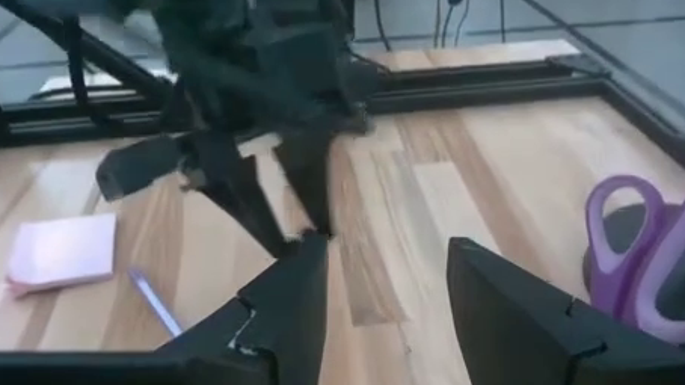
Between point column 201, row 115 and point column 604, row 337, the one lying at greater depth is point column 201, row 115.
Out of point column 483, row 234 and point column 254, row 338, the one further from the camera is point column 483, row 234.
The scene depth at point column 153, row 171 is 23.5 cm.
Along the camera's viewing axis, point column 504, row 337 is 7.8 cm out.
The distance from point column 201, row 115 to point column 153, row 171 is 5.3 cm.
Relative to the camera, point column 169, row 210 sits at a depth of 45.1 cm.
Point column 254, row 338 and point column 604, row 337 are 4.5 cm apart.
